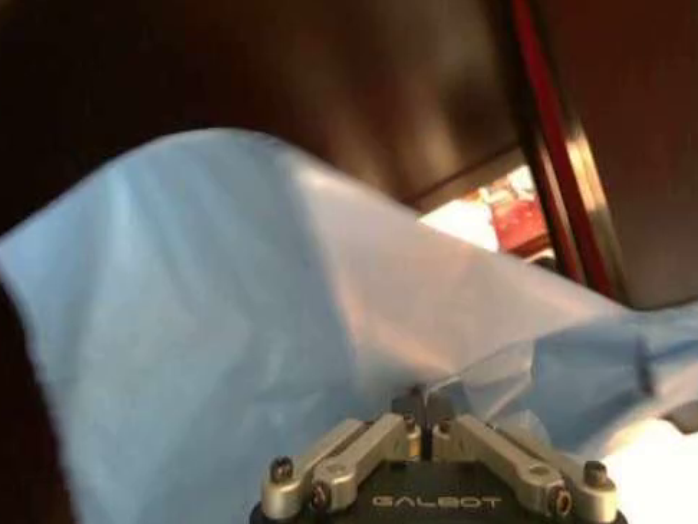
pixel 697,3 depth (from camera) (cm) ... 23.9
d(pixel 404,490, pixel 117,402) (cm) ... 20.8
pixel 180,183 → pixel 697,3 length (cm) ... 29.9
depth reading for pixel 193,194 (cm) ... 26.9
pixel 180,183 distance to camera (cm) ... 27.0
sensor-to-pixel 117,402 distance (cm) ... 28.5
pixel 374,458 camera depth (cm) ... 15.0
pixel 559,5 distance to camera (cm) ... 26.7
